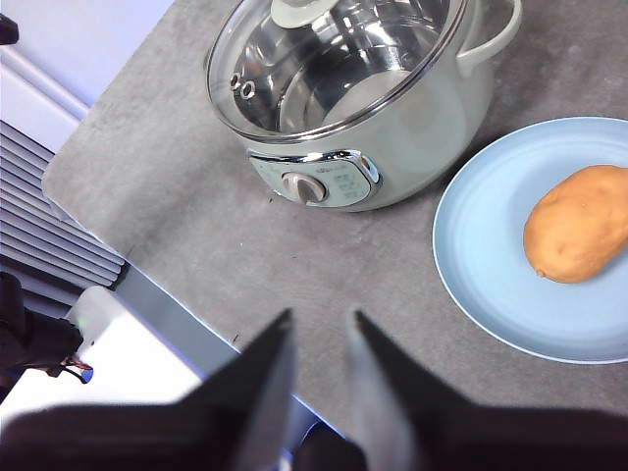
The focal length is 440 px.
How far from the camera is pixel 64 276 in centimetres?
149.4

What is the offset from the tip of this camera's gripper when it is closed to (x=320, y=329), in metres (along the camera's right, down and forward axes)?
(-0.001, 0.063, 0.277)

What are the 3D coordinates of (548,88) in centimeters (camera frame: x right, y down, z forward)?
(21.1, -13.6, 41.6)

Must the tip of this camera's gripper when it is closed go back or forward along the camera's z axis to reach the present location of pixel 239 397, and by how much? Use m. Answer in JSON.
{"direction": "back", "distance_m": 0.054}

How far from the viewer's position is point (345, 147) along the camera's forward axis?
0.339m

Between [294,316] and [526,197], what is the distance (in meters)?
0.234

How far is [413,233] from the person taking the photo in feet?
1.351

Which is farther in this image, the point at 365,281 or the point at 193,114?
the point at 193,114

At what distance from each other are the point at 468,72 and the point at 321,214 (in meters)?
0.201

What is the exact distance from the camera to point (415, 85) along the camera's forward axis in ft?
1.032

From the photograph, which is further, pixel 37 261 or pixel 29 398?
pixel 37 261

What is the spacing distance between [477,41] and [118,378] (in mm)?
489

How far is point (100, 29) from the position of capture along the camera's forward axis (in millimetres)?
1291

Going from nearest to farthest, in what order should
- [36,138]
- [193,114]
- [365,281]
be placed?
[365,281]
[193,114]
[36,138]

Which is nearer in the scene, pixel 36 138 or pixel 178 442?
pixel 178 442

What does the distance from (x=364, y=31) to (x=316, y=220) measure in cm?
20.0

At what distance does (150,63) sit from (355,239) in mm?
549

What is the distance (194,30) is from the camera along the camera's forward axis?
0.744 m

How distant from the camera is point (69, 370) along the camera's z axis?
53.2 cm

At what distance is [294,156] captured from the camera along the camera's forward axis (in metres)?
0.356

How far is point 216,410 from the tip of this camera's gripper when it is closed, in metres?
0.077

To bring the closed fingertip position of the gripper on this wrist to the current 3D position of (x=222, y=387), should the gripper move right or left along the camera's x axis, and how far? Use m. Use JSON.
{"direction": "left", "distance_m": 0.019}

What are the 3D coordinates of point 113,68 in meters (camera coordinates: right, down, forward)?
(-0.640, -0.510, 1.366)

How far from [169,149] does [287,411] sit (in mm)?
589

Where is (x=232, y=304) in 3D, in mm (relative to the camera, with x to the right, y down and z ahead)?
(-95, 75, 467)

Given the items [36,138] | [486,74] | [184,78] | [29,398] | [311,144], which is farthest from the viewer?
[36,138]

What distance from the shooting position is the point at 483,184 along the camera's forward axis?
15.39 inches
